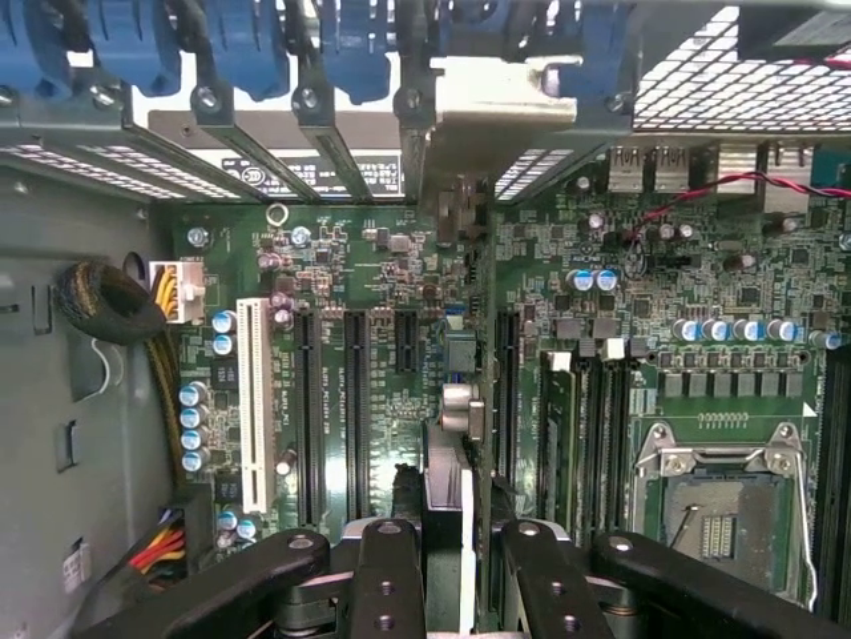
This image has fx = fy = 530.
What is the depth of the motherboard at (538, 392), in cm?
22.7
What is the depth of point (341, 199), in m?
0.206
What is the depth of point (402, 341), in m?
0.210
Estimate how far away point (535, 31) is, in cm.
9.5
